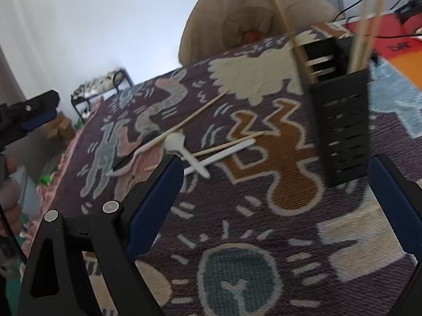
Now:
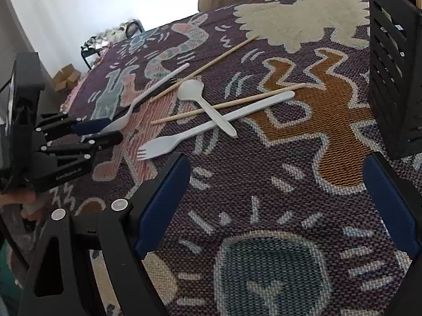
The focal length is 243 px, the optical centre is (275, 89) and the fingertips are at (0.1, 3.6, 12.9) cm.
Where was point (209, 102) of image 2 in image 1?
[189, 151]
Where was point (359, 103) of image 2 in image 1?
[305, 144]
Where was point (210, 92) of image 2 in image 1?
[190, 143]
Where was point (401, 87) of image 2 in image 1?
[319, 134]
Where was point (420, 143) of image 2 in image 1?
[350, 172]
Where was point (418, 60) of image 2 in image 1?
[320, 116]
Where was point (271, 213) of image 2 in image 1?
[237, 232]
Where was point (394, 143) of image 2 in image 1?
[327, 174]
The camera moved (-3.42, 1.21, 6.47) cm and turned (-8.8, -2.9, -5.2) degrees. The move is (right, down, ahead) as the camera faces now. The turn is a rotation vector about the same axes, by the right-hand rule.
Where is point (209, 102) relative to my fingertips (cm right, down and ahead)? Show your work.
Same point in image 1: (189, 151)
Lens distortion: small
Corrected for the turn = (189, 151) rotated by (8.8, 2.9, 5.2) degrees = (201, 105)
Shift in x = 201 - 209 = -8 px, too small to triangulate
Estimated depth ~ 27.1 cm
Right of the camera = (x - centre x) * depth / focal length = (209 - 275) * 27.1 / 243 = -7.4 cm
Down from the camera = (y - centre y) * depth / focal length = (102 - 89) * 27.1 / 243 = 1.4 cm
From the fingertips = (right, down, depth) - fingertips = (-7.4, 1.4, 27.1) - (0.1, 3.6, 12.9) = (-7.5, -2.2, 14.2) cm
Between the fingers? no
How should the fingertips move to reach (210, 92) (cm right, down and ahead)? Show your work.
Same point in image 1: (190, 143)
Lens distortion: small
Corrected for the turn = (190, 143) rotated by (8.8, 2.9, 5.2) degrees = (202, 97)
Shift in x = 202 - 210 = -8 px, too small to triangulate
Estimated depth ~ 28.5 cm
Right of the camera ~ -7.8 cm
Down from the camera ~ 0.4 cm
From the fingertips = (right, down, depth) - fingertips = (-7.8, 0.4, 28.5) - (0.1, 3.6, 12.9) = (-7.9, -3.2, 15.6) cm
Between the fingers? no
